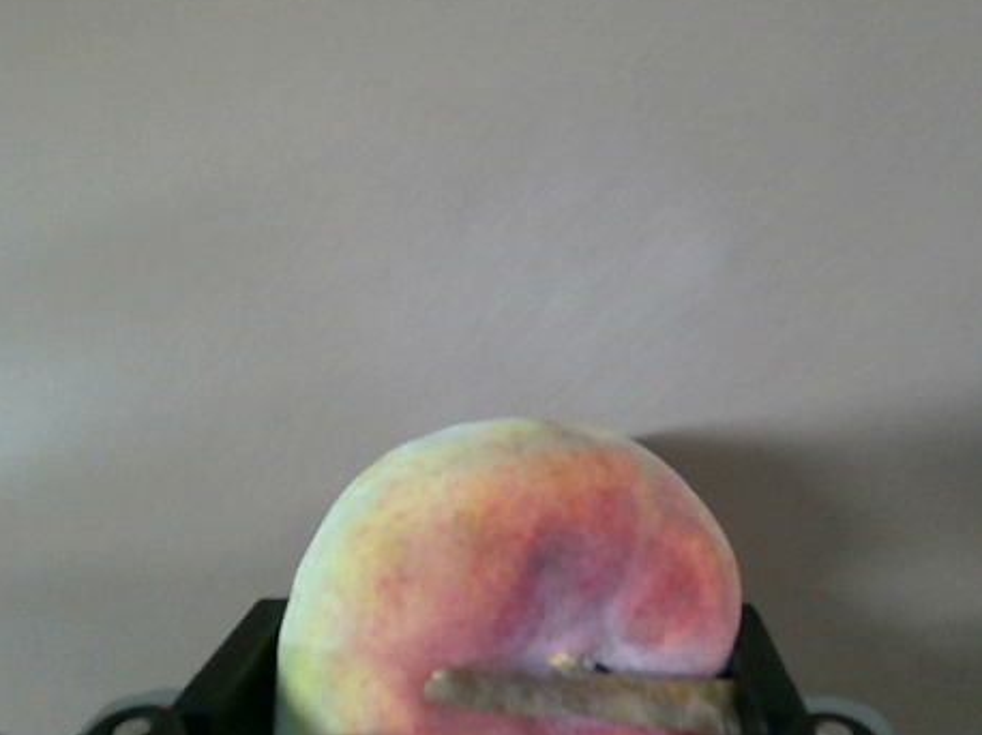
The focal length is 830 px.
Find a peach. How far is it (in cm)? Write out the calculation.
Pixel: (498, 543)
Endpoints: (281, 631), (736, 631)
Size in the image = 736 - 281 = 455 px
True size ≈ 7.0 cm
Depth = focal length · true size / size in the image = 830 · 7.0 / 455 = 12.8 cm
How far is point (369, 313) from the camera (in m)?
0.227
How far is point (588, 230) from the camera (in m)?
0.210
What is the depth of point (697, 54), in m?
0.203
